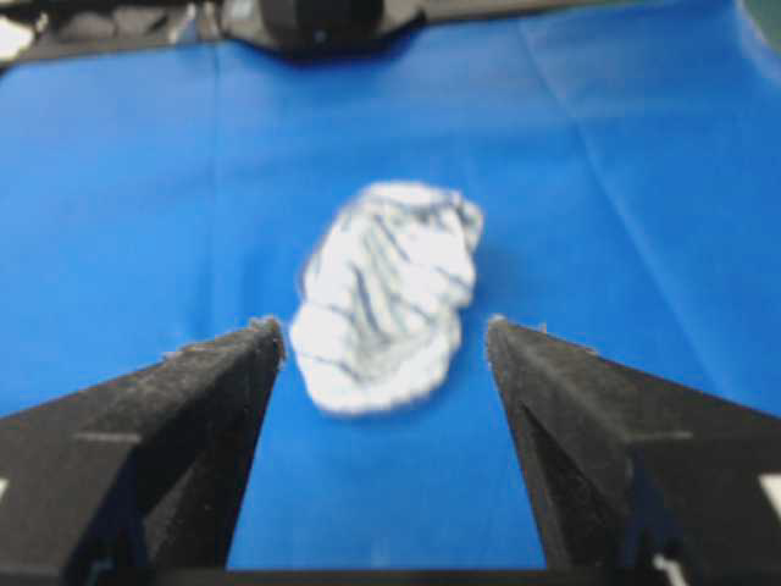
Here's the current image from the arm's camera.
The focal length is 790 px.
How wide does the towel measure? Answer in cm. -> 10
